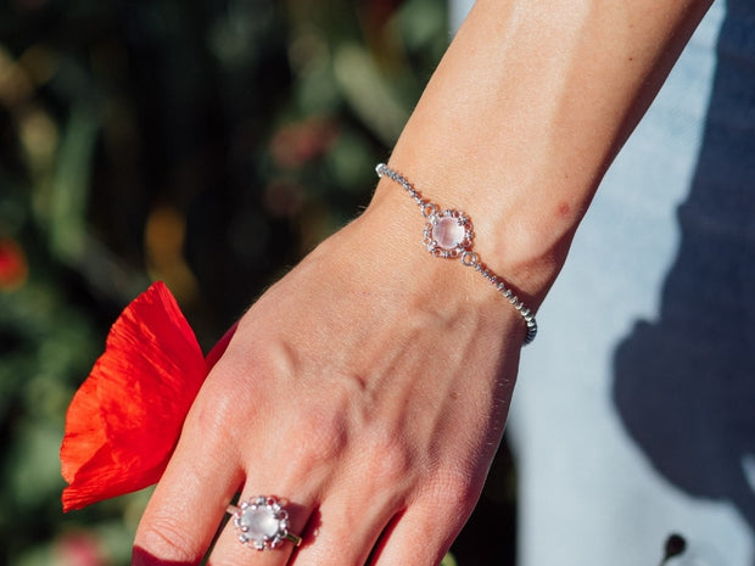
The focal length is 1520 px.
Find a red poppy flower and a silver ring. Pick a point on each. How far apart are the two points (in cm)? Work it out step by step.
Red poppy flower: pixel (132, 402), depth ≈ 37.5 cm
Silver ring: pixel (263, 522), depth ≈ 38.9 cm
Offset in the image plane ≈ 4.4 cm
Depth offset = 38.9 - 37.5 = 1.4 cm
Distance = √(offset in the image plane² + depth offset²) = √(4.4² + 1.4²) = 4.6 cm
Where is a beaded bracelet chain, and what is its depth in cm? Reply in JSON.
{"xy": [457, 242], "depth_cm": 42.7}
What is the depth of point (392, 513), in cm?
40.1
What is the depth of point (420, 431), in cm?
40.7
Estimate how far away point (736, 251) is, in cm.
55.9
